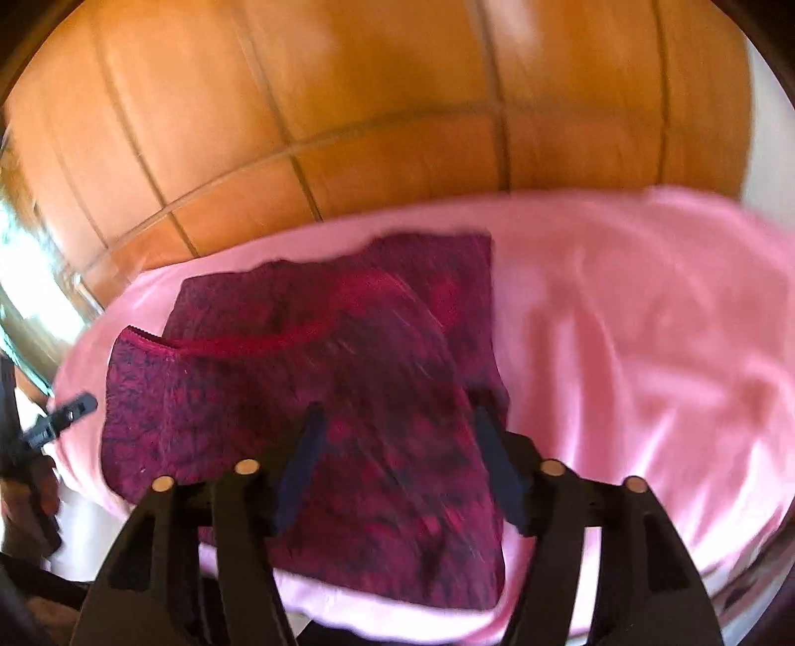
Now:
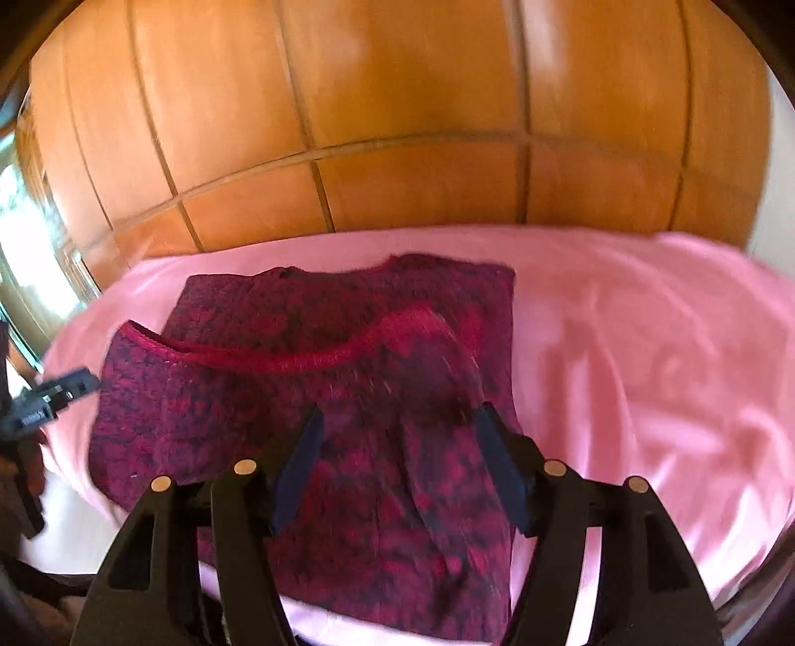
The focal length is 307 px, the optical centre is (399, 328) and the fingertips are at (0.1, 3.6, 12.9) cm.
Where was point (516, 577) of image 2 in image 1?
[509, 563]
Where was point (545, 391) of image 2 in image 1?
[530, 352]
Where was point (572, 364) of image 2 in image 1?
[558, 323]
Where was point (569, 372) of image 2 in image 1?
[555, 332]
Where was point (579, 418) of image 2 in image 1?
[567, 377]
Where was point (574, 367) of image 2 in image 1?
[560, 326]
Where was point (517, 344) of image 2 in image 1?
[501, 308]
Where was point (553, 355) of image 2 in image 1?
[537, 316]
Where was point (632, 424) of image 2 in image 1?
[625, 381]
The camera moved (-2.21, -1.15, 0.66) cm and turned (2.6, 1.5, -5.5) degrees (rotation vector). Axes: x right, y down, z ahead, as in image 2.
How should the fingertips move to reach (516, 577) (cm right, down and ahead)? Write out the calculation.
In image 1: (509, 563)
Lens distortion: too large to triangulate
Depth: about 13.5 cm
Right of the camera: about 7.4 cm
Down from the camera: about 15.8 cm
Offset = (right, down, depth) - fingertips = (7.4, 15.8, 13.5) - (0.1, 3.6, 12.9) = (7.3, 12.2, 0.6) cm
Between the fingers? no
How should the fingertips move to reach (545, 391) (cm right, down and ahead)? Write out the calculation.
In image 1: (530, 352)
Lens distortion: too large to triangulate
Depth: about 23.3 cm
Right of the camera: about 12.3 cm
Down from the camera: about 5.3 cm
Offset = (right, down, depth) - fingertips = (12.3, 5.3, 23.3) - (0.1, 3.6, 12.9) = (12.2, 1.7, 10.4) cm
Between the fingers? no
